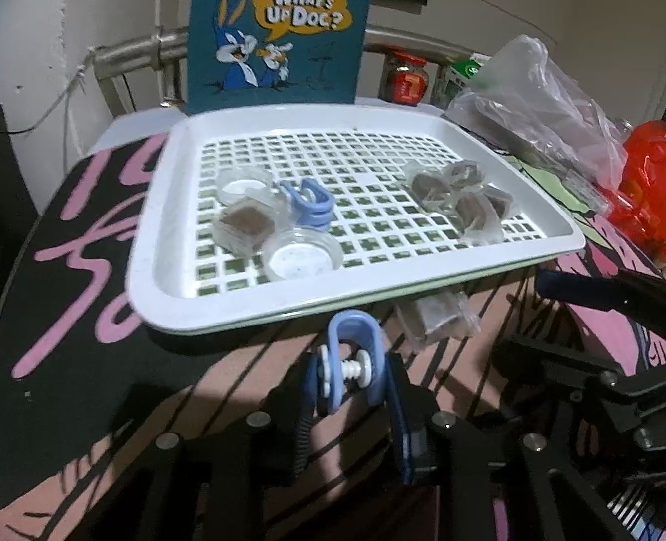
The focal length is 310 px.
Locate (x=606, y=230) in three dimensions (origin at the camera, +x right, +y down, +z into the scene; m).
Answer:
(0.362, -0.058, 0.283)

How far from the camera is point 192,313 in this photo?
10.8cm

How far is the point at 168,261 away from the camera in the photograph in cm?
14.1

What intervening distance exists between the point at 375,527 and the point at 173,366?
0.115 metres

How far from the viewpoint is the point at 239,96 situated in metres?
0.380

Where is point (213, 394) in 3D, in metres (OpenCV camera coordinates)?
(-0.054, 0.055, 0.121)

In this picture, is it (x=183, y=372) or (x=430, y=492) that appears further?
(x=183, y=372)

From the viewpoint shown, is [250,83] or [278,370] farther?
[250,83]

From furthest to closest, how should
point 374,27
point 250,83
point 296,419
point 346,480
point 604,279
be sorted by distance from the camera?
1. point 374,27
2. point 250,83
3. point 604,279
4. point 346,480
5. point 296,419

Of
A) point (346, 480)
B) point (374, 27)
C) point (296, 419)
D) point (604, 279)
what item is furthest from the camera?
point (374, 27)

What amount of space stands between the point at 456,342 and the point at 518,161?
1.237 ft

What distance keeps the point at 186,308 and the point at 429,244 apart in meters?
0.148

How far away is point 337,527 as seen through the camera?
0.087m

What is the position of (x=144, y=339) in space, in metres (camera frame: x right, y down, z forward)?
(-0.098, 0.035, 0.134)

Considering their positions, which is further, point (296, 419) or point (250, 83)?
point (250, 83)

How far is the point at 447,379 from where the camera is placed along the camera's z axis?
13.8 cm

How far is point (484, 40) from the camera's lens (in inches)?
54.93

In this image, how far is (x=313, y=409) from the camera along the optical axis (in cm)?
9.9

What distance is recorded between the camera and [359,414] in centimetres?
12.3

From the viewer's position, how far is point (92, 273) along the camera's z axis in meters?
0.156

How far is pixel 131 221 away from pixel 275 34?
338 mm

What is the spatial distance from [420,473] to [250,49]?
0.481m

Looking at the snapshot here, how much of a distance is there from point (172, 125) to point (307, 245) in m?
0.324
